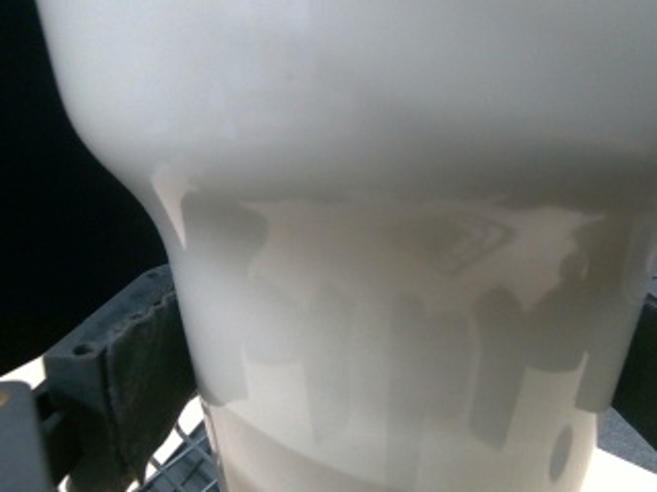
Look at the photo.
[INFO] range to the spot at (267, 421) (meters): 0.067
[INFO] the spot at (210, 329) depth (meters): 0.066
[INFO] the spot at (226, 376) depth value (meters): 0.068
[INFO] camera range to the spot at (321, 439) (meters): 0.065
[INFO] the spot at (333, 419) camera range (meters): 0.063
